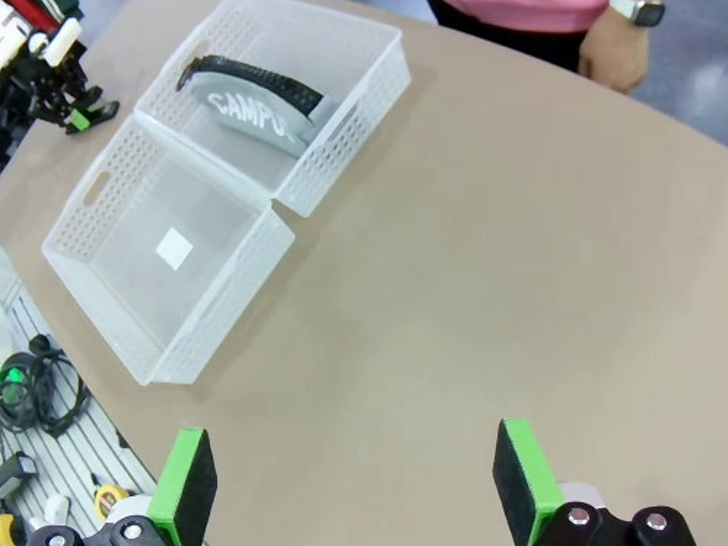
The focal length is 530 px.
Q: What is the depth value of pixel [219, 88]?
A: Looks like 562 millimetres.
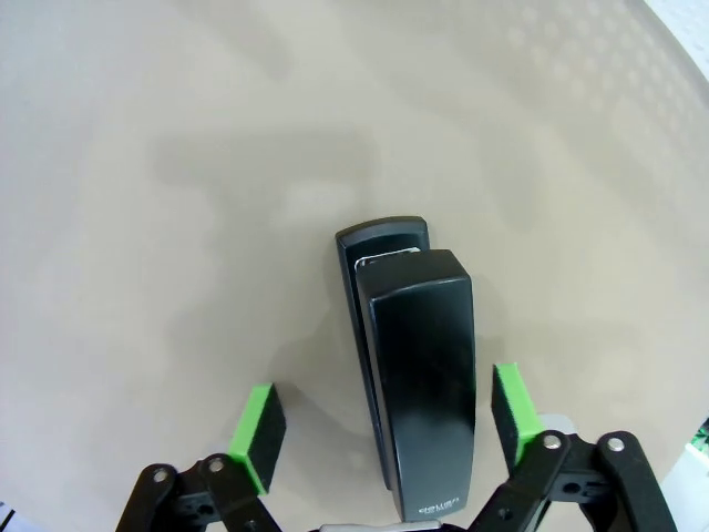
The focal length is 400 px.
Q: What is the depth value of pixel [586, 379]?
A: Looks like 179 millimetres.
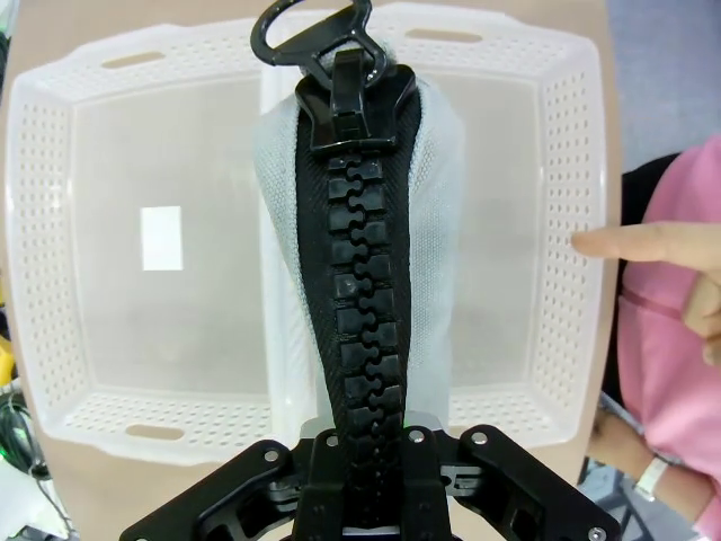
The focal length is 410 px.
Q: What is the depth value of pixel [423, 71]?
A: Looks like 284 millimetres.
